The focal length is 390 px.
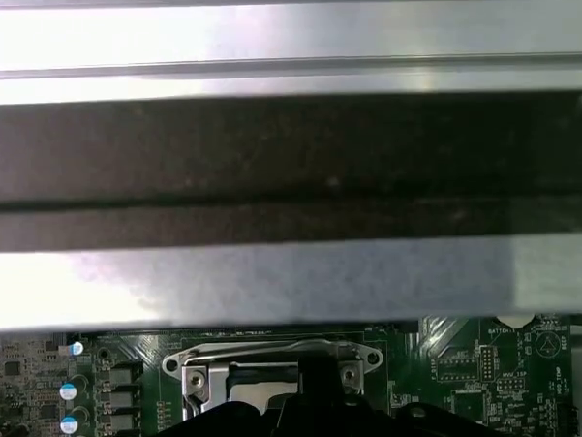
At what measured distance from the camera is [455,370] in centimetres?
17.9

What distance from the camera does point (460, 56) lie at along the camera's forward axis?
0.210 metres

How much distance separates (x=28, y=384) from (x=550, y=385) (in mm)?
247

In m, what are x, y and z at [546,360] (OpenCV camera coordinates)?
(0.122, 0.068, 0.179)

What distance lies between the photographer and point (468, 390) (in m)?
0.179

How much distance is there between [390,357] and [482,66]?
0.538ft

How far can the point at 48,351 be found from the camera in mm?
178

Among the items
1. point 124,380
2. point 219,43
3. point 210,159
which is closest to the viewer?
point 210,159

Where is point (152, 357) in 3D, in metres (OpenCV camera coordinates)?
(-0.065, 0.065, 0.179)

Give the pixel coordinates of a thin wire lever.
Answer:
(263, 348)

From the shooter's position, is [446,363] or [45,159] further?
[446,363]

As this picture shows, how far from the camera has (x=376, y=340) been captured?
17.9 cm

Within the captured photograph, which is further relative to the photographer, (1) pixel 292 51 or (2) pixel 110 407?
(1) pixel 292 51

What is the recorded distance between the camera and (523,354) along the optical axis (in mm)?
179

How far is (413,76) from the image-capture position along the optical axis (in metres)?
0.211

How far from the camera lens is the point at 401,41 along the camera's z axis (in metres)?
0.209

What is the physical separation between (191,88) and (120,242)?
19.7cm

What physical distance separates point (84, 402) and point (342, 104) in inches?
7.94
